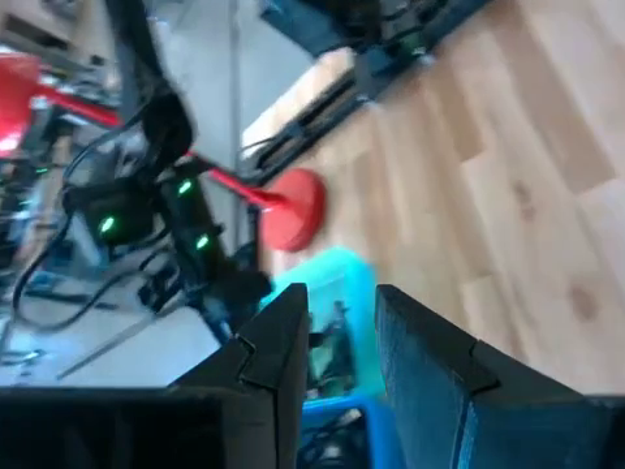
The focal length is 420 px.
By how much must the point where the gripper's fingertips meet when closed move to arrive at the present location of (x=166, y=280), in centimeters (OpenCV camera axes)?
(-15.1, 2.5, 29.8)

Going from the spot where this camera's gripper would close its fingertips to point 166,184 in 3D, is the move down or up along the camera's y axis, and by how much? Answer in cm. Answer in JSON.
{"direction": "up", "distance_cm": 6.9}

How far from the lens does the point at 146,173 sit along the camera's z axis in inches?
15.63

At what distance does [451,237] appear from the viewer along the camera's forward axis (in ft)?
1.67

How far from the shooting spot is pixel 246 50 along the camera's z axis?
3.48 meters

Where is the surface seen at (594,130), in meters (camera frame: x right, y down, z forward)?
(0.282, -0.104, 0.425)

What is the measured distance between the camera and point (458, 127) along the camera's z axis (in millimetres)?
550

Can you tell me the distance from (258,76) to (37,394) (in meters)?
3.38

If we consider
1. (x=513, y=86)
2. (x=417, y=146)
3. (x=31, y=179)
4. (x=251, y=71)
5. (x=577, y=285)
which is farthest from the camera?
(x=31, y=179)

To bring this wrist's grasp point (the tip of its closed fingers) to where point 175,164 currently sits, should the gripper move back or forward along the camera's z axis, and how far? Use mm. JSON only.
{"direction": "forward", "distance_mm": 313}

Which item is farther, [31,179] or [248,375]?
[31,179]

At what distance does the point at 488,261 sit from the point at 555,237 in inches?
2.77

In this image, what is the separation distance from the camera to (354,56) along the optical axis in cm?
72.0

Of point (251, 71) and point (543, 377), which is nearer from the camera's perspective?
point (543, 377)

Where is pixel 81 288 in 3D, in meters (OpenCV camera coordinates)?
(-2.074, 0.485, 3.724)

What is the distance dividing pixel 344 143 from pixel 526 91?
0.975 feet

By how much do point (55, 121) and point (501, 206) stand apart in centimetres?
435.2

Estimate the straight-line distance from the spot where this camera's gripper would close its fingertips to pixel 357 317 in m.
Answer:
0.41

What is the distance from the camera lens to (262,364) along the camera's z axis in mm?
65

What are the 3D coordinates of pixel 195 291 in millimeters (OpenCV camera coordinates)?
(-116, 56, 417)

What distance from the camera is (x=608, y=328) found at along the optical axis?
0.37 m

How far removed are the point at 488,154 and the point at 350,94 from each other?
0.959 ft

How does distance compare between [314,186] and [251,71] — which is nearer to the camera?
[314,186]

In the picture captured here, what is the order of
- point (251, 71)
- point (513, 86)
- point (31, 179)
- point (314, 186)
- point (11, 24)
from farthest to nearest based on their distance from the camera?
point (11, 24)
point (31, 179)
point (251, 71)
point (314, 186)
point (513, 86)

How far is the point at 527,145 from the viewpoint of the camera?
0.47 m

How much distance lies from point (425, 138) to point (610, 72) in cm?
21.6

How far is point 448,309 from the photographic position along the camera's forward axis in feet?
1.59
